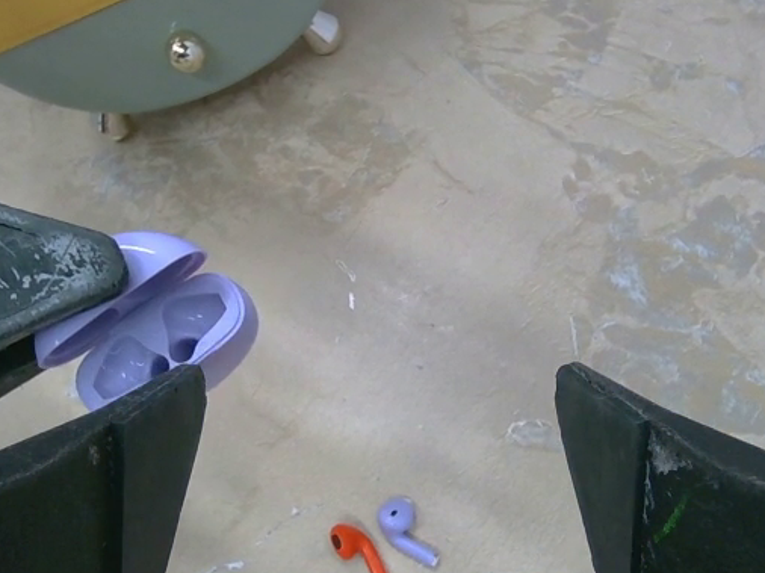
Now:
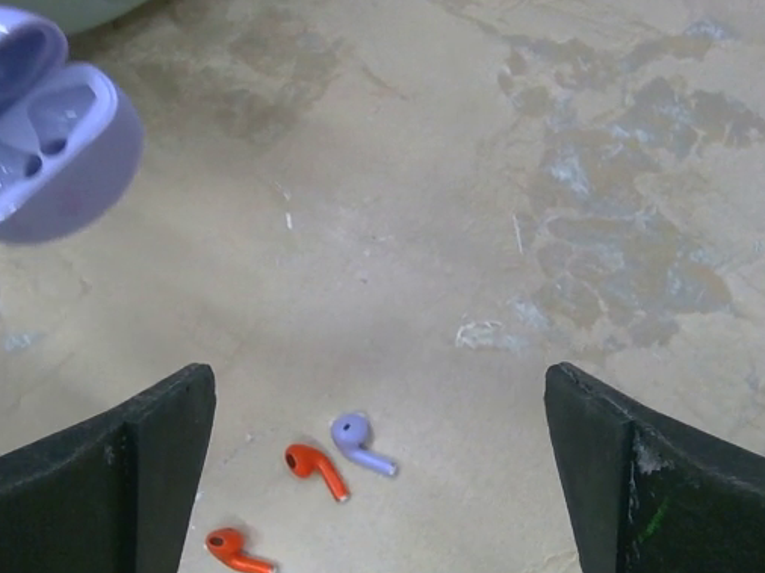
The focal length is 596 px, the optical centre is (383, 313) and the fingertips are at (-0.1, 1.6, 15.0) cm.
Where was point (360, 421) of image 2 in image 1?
[407, 508]
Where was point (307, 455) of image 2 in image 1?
[352, 537]
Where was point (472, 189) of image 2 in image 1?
[531, 288]
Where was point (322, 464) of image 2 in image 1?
[366, 548]
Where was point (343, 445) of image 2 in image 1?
[388, 530]
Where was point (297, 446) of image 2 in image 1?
[342, 526]
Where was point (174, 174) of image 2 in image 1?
[246, 244]
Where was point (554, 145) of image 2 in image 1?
[614, 253]
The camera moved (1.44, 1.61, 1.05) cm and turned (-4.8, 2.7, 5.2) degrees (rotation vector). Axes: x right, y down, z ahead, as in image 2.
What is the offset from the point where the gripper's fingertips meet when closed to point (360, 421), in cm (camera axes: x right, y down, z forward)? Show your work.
Same point in image 1: (407, 508)
Lens distortion: small
Without the rotation = (407, 508) rotated by (4.8, -2.7, -5.2) degrees = (394, 452)
Disparity in x = 394 - 360 = 34 px
Pixels from centre = 394 - 383 = 11 px
Depth = (focal length * move right - pixels from centre * move ahead) / disparity = (596 * 1.44 - 11 * 1.05) / 34 = (858.24 - 11.55) / 34 = 846.69 / 34 = 24.9 cm
Right of the camera = (x - centre x) * depth / focal length = (360 - 383) * 24.9 / 596 = -1.0 cm
Down from the camera = (y - centre y) * depth / focal length = (421 - 313) * 24.9 / 596 = 4.5 cm
Offset = (right, down, depth) - fingertips = (-1.0, 4.5, 24.9) - (-0.1, 1.6, 15.0) = (-0.9, 2.9, 9.9) cm
Is that point where the fingertips would close? no
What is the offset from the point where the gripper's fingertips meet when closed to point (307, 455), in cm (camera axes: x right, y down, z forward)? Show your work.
Same point in image 1: (352, 537)
Lens distortion: small
Without the rotation = (352, 537) rotated by (4.8, -2.7, -5.2) degrees = (343, 485)
Disparity in x = 343 - 307 = 36 px
Pixels from centre = 343 - 383 = -40 px
Depth = (focal length * move right - pixels from centre * move ahead) / disparity = (596 * 1.44 - (-40) * 1.05) / 36 = (858.24 - (-42)) / 36 = 900.24 / 36 = 25.0 cm
Right of the camera = (x - centre x) * depth / focal length = (307 - 383) * 25.0 / 596 = -3.2 cm
Down from the camera = (y - centre y) * depth / focal length = (455 - 313) * 25.0 / 596 = 6.0 cm
Offset = (right, down, depth) - fingertips = (-3.2, 6.0, 25.0) - (-0.1, 1.6, 15.0) = (-3.1, 4.4, 10.0) cm
Is that point where the fingertips would close? no
